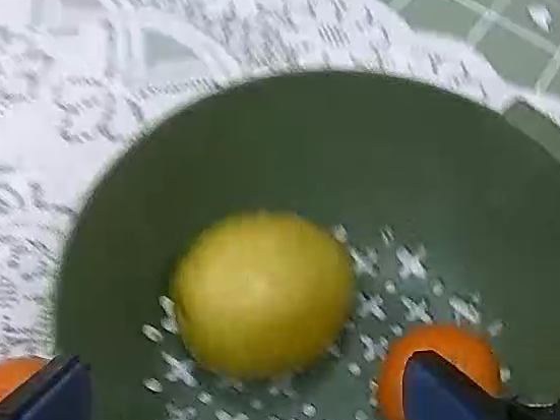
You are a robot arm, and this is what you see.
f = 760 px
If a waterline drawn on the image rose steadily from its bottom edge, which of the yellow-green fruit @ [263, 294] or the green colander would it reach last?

the green colander

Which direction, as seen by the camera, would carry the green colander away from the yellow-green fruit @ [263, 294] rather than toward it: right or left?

right

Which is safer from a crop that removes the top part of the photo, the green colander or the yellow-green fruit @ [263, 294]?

the yellow-green fruit

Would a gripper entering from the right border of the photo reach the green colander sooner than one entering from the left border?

yes

